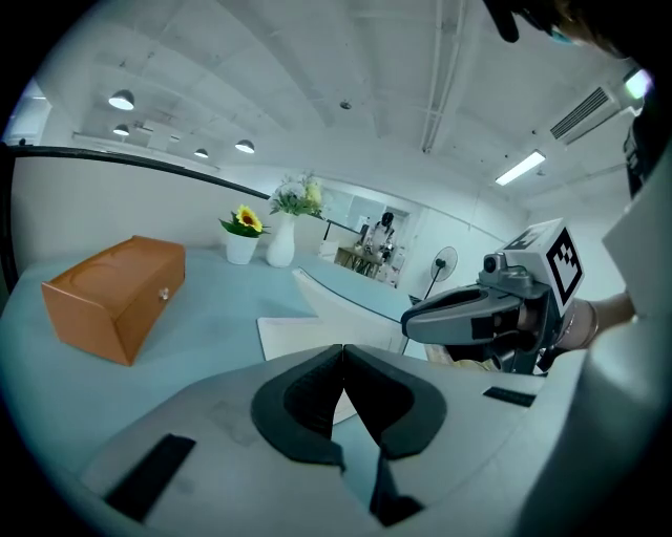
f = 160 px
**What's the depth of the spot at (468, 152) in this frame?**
I'd say 90.3 in.

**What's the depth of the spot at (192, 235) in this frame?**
I'd say 17.0 in.

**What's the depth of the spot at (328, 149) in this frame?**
I'd say 139.1 in.

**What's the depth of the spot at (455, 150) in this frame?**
I'd say 97.6 in.

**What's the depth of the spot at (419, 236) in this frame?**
I'd say 131.1 in.

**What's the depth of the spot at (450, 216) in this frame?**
I'd say 118.8 in.

